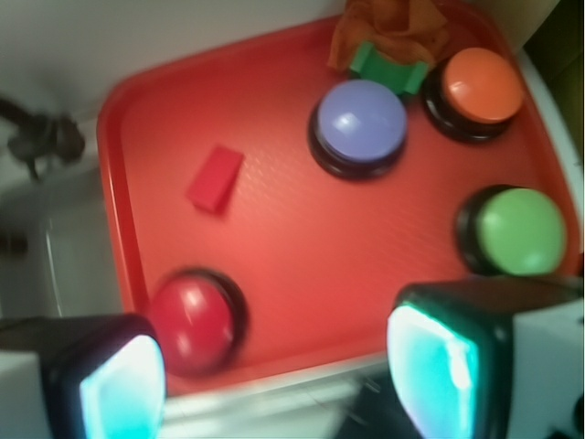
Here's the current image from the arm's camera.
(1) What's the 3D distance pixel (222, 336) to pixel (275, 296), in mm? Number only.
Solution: 54
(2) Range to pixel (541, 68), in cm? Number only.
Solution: 26.9
